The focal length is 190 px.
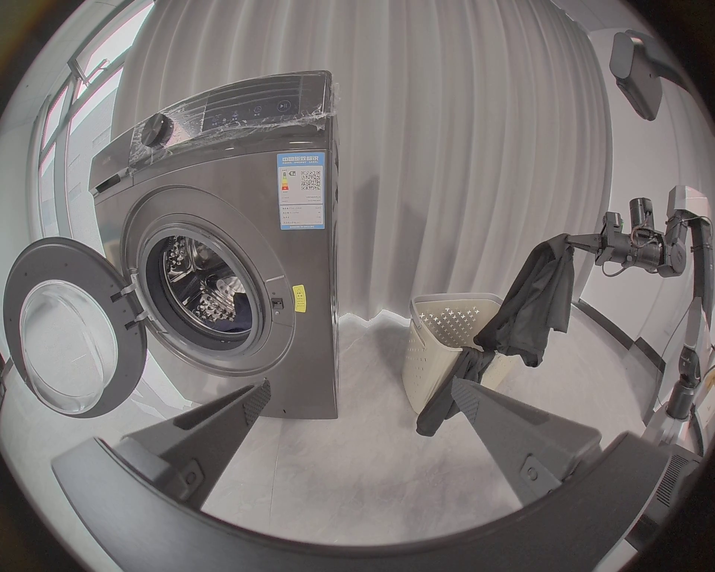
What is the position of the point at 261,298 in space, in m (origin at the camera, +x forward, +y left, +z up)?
(0.340, 0.179, -0.025)

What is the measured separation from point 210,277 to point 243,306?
21.1 centimetres

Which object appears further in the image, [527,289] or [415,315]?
[415,315]

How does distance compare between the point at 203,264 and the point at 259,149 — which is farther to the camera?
the point at 203,264

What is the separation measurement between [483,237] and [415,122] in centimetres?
65.1

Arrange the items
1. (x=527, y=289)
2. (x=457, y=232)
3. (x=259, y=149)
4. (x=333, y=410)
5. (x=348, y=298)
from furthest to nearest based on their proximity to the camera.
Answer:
1. (x=348, y=298)
2. (x=457, y=232)
3. (x=333, y=410)
4. (x=527, y=289)
5. (x=259, y=149)

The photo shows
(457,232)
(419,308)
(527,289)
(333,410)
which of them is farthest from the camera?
(457,232)

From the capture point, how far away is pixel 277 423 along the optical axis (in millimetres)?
532

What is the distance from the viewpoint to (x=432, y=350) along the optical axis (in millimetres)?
454

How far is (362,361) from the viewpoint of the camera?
0.810 meters

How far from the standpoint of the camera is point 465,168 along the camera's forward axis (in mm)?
719

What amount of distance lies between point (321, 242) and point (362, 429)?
0.596 metres

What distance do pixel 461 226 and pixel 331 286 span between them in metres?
0.781

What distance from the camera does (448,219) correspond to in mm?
856

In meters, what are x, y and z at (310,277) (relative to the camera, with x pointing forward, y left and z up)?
(0.317, 0.078, 0.012)

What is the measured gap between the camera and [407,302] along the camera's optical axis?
102.4 cm

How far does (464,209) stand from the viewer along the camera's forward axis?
79.2 cm

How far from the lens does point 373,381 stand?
0.719m

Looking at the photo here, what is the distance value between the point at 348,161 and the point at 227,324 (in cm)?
75.8

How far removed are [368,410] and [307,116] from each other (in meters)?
0.780

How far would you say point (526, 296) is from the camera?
0.339 meters

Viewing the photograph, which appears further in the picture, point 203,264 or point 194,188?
point 203,264

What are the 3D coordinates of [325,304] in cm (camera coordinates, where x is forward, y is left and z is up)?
(34.2, 5.7, -3.5)
